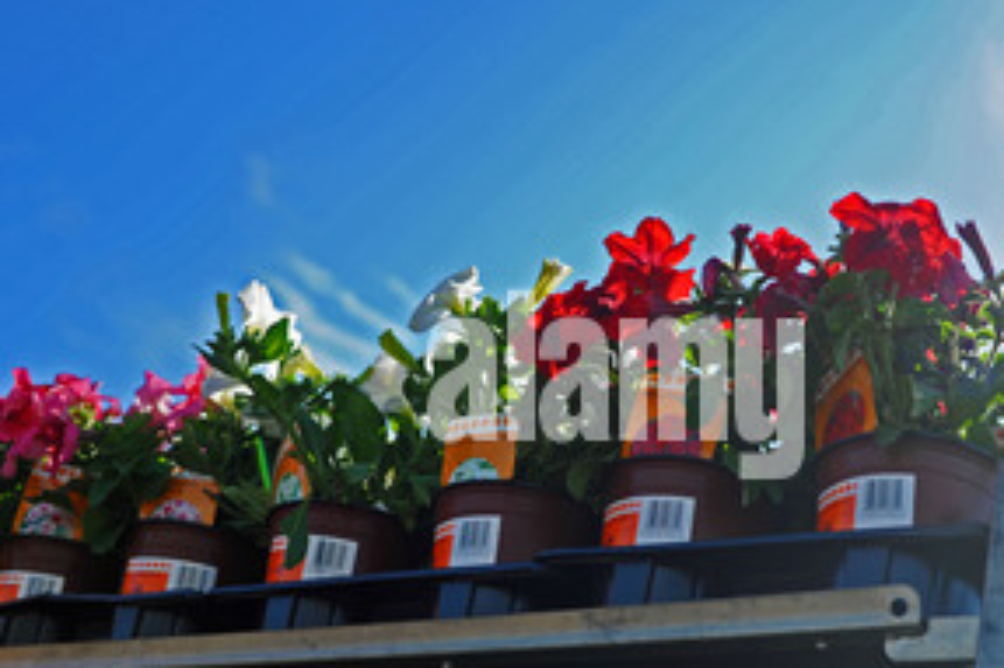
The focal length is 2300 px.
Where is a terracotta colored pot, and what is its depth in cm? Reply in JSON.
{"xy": [904, 484], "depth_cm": 123.9}
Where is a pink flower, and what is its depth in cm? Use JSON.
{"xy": [40, 417], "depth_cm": 165.0}
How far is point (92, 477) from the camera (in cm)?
162.9
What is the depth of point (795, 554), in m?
1.248
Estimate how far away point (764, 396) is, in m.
1.388
